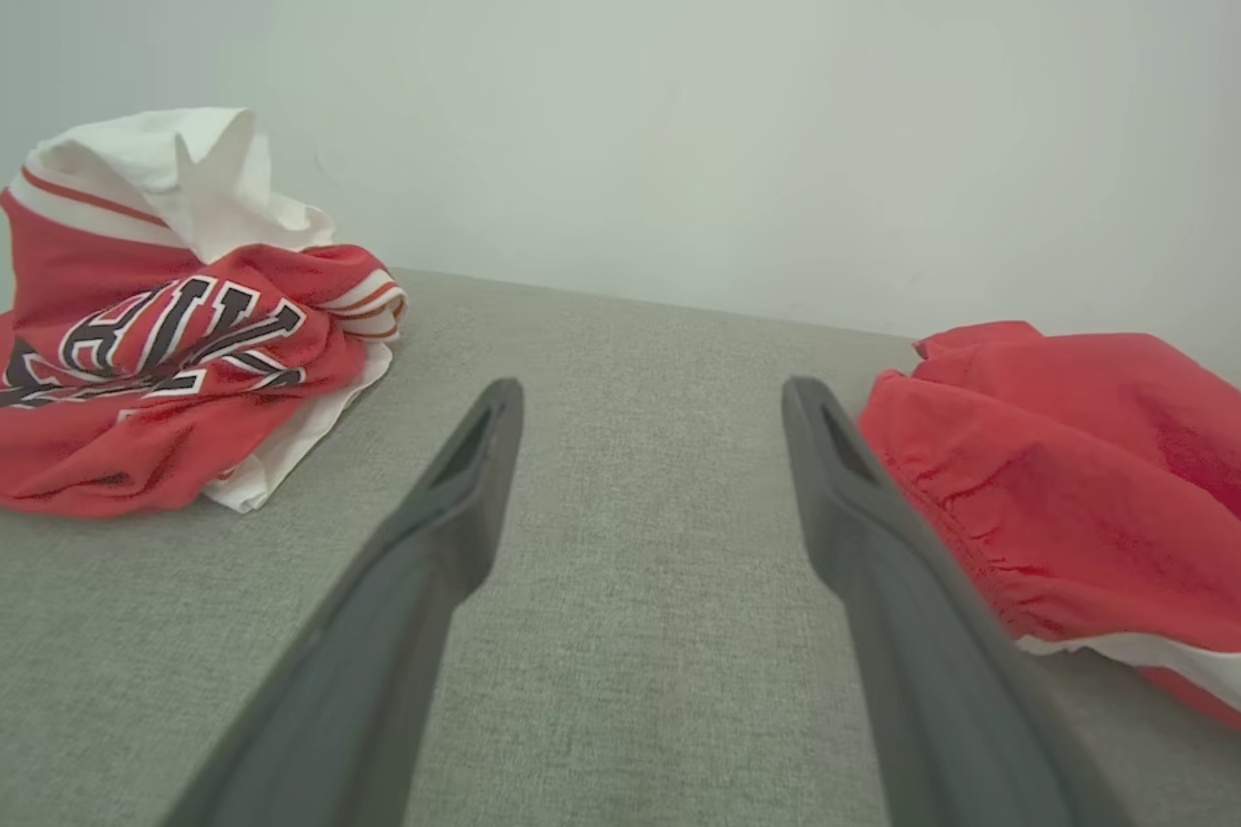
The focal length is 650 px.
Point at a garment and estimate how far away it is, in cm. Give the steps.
Location: (179, 354)
Edges: (30, 510), (269, 174)
Size in pixels = √((269 - 30)² + (510 - 174)²) = 412 px
Physical size ≈ 16.5 cm
Distance from the camera = focal length × physical size / size in pixels = 650 × 16.5 / 412 = 26.0 cm
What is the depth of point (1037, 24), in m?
0.544
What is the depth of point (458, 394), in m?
0.334
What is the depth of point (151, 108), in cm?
59.8
